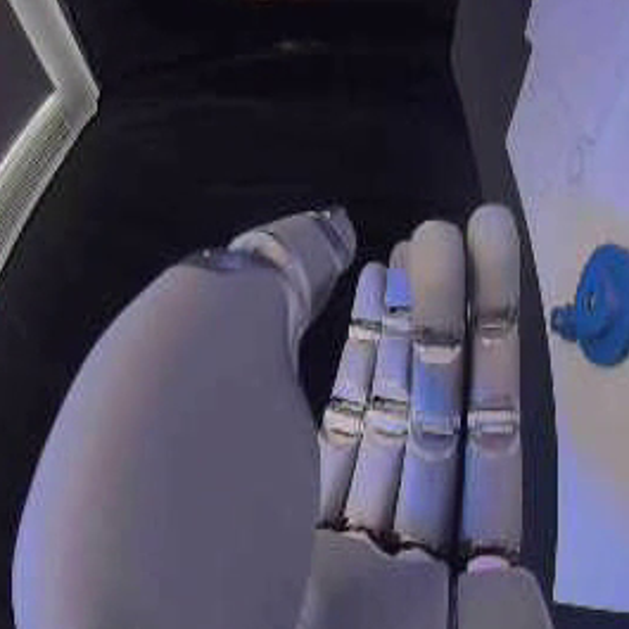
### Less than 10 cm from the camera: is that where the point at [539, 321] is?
No

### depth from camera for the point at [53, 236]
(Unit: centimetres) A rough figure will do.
The camera is 97 cm from the point at [53, 236].

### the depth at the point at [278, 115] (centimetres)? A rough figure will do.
Estimated at 98 cm.

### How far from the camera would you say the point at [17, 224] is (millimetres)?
I'd estimate 1029 mm.

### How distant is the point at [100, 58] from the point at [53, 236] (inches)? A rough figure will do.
I'd say 28 in.

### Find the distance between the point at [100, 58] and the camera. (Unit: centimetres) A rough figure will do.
It's about 109 cm away.

